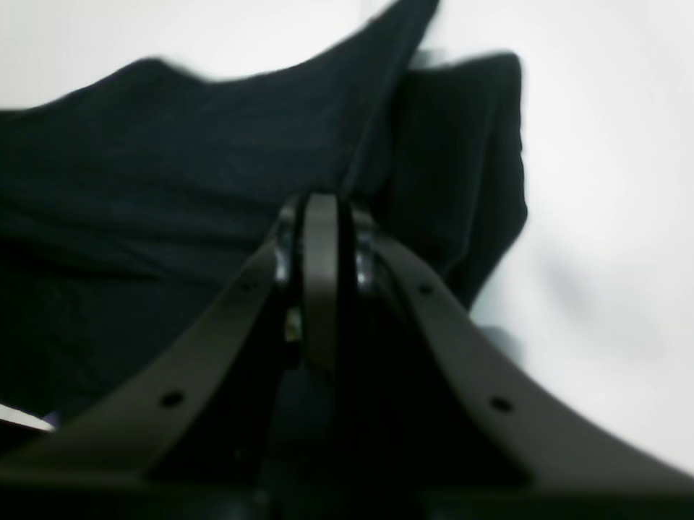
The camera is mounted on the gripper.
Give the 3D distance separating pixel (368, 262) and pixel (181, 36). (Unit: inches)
Looks like 8.1 inches.
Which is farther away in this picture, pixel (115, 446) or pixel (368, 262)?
I think pixel (368, 262).
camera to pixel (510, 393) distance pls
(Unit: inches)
Close to 2.3 inches.
